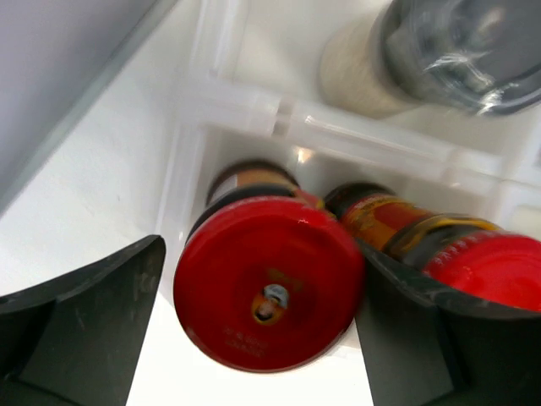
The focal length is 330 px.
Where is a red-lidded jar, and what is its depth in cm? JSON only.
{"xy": [269, 277], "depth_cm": 11.1}
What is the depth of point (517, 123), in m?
0.16
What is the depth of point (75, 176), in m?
0.23
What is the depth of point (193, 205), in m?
0.20
